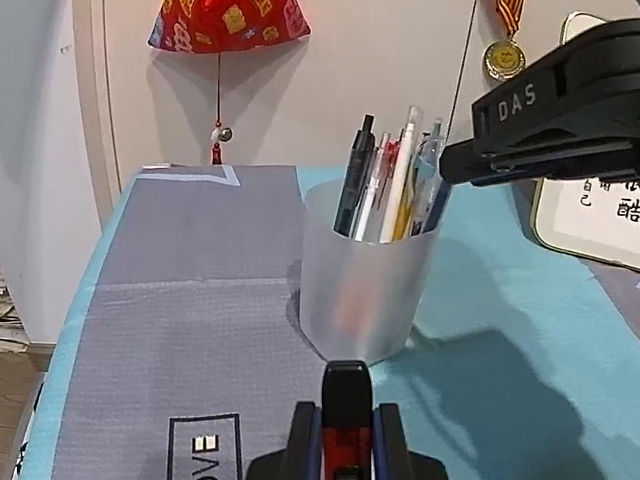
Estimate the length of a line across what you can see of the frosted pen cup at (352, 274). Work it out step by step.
True span ≈ 7.1 cm
Edge pixels: (302, 262), (421, 292)
Span in pixels = √((421 − 302)² + (292 − 262)²) = 123 px
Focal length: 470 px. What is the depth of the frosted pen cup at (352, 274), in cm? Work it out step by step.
Depth = focal length × true span / span in pixels = 470 × 7.1 / 123 = 27.1 cm
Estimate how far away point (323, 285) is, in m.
0.26
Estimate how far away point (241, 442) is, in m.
0.24
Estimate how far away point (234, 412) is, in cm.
25.4
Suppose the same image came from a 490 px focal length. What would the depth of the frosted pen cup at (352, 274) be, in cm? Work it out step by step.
Depth = focal length × true span / span in pixels = 490 × 7.1 / 123 = 28.3 cm
